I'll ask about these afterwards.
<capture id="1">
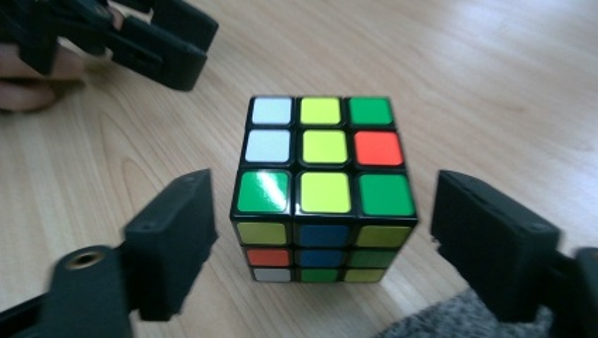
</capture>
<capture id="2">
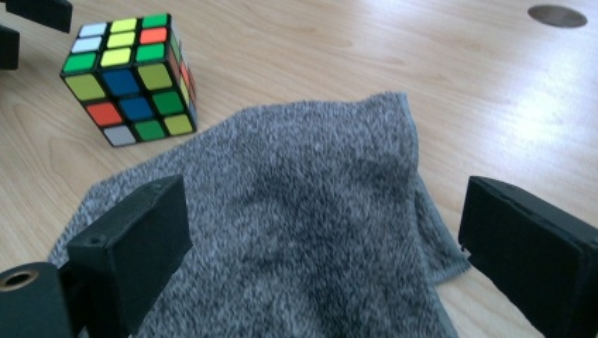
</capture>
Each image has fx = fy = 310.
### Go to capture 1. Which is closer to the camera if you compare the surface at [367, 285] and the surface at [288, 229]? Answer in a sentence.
The nearer one is the surface at [288, 229].

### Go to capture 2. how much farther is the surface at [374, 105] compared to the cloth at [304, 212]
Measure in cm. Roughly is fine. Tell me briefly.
About 2 cm.

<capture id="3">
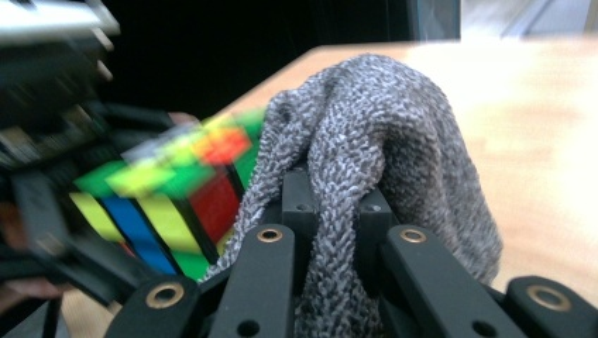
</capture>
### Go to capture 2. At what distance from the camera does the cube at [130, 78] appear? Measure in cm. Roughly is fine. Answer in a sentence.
I'd say 17 cm.

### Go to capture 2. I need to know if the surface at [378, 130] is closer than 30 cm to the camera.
yes

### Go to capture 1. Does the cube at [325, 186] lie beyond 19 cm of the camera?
no

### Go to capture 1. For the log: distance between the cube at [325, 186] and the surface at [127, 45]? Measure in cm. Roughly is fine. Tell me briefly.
Best guess: 11 cm.

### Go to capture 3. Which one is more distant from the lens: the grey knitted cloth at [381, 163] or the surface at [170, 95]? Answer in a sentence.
It would be the surface at [170, 95].

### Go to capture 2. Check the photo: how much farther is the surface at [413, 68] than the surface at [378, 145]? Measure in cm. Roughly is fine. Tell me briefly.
Something like 10 cm.

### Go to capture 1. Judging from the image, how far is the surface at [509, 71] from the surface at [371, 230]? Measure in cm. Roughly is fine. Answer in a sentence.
My estimate is 21 cm.

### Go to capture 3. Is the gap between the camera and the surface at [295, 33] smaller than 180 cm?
yes

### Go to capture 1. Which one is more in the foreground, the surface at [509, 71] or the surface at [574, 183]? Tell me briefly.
The surface at [574, 183], it seems.

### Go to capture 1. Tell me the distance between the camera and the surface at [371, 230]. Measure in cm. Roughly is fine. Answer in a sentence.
It's roughly 9 cm from the lens.

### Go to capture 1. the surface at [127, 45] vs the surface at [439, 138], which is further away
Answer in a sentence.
The surface at [439, 138] is farther.

